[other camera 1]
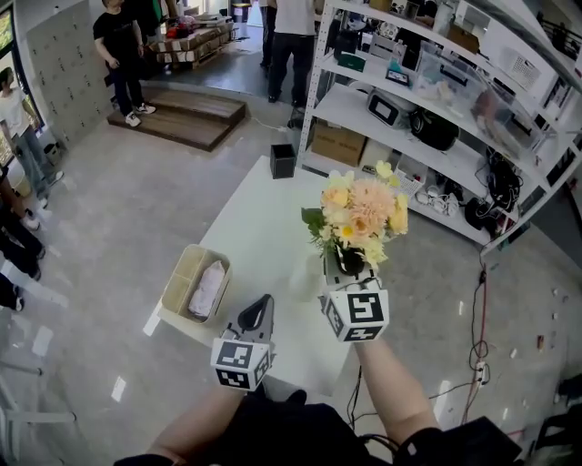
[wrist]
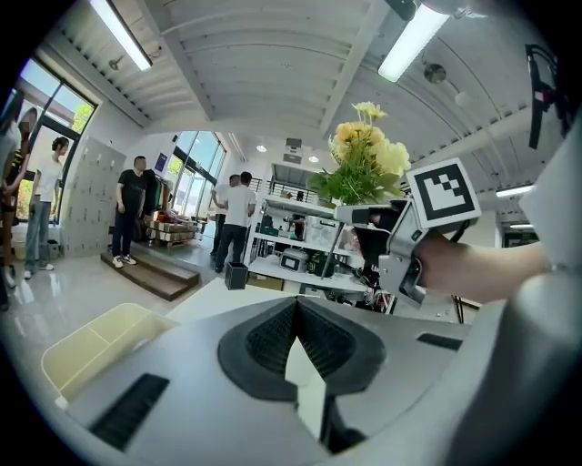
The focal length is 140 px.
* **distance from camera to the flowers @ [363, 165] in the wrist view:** 0.19m
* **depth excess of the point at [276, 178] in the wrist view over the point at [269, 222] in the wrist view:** 0.39m
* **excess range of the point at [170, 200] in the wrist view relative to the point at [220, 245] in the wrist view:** 1.11m
